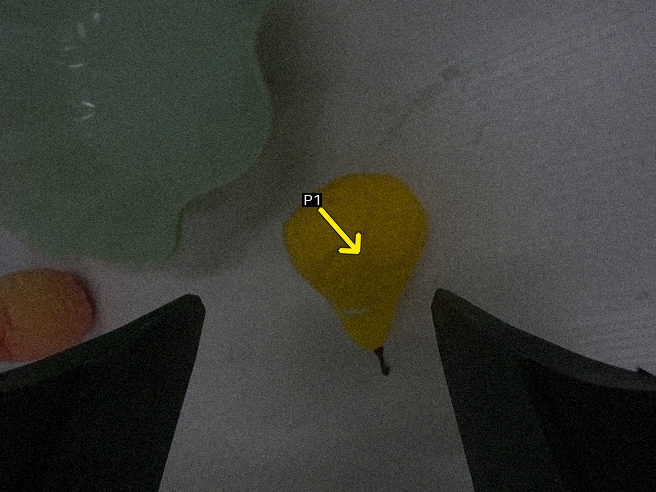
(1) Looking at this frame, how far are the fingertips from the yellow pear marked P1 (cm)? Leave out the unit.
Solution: 3
